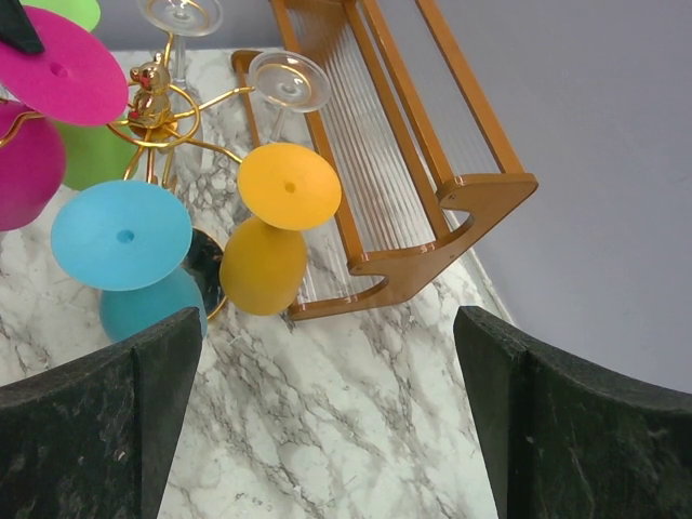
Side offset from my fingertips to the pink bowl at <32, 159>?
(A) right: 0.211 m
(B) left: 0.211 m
(B)

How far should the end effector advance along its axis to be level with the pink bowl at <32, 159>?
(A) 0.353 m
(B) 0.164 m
(B)

